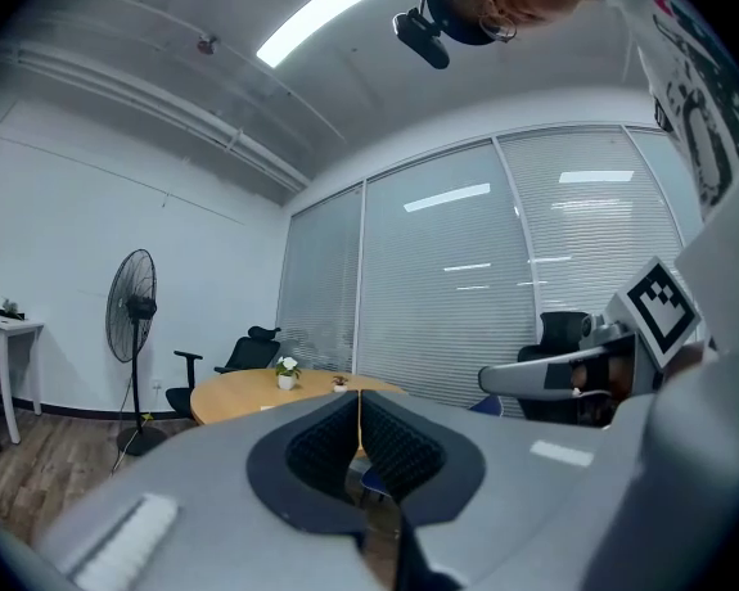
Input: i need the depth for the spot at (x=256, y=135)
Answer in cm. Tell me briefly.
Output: Relative to the camera, the spot at (x=256, y=135) sits at a depth of 180 cm.
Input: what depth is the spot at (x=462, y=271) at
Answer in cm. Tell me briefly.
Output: The camera is separated from the spot at (x=462, y=271) by 110 cm.
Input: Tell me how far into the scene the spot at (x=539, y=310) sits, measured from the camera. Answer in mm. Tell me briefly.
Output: From the lens, the spot at (x=539, y=310) is about 829 mm away.
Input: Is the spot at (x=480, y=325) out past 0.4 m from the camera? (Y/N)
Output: Y
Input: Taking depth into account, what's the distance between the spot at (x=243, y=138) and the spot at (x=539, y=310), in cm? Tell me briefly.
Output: From the spot at (x=243, y=138) to the spot at (x=539, y=310) it is 271 cm.
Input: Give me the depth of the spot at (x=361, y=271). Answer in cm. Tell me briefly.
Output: The depth of the spot at (x=361, y=271) is 148 cm.
